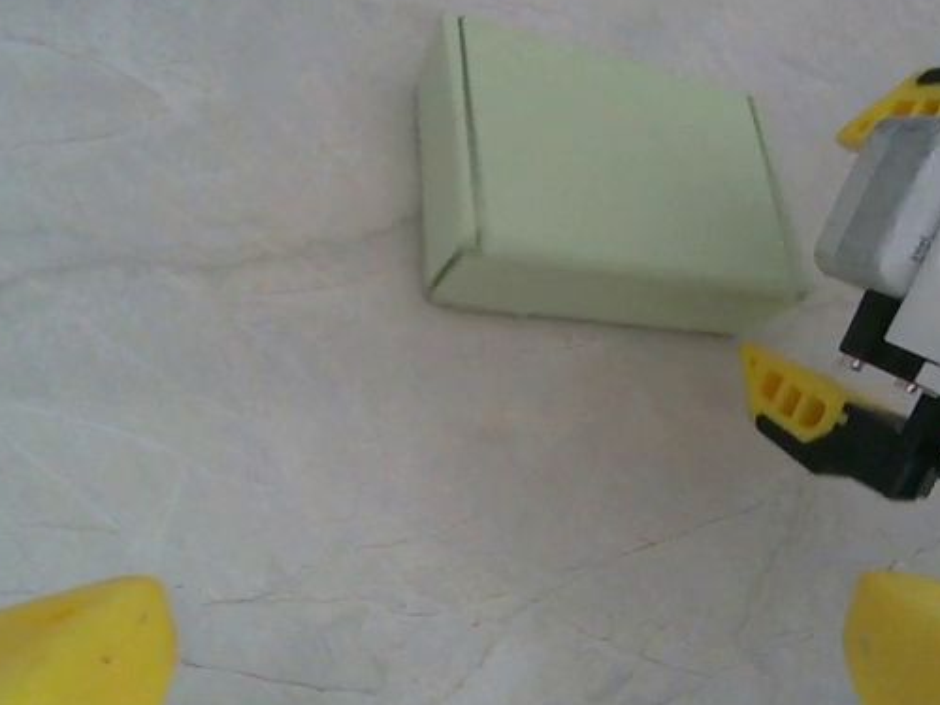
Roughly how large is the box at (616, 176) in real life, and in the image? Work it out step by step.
True size ≈ 15.1 cm
Edge pixels: (419, 158), (779, 192)
Apparent size = √((779 − 419)² + (192 − 158)²) = 362 px
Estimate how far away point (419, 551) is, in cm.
23.9
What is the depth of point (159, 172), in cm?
24.8
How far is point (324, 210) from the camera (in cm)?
26.9
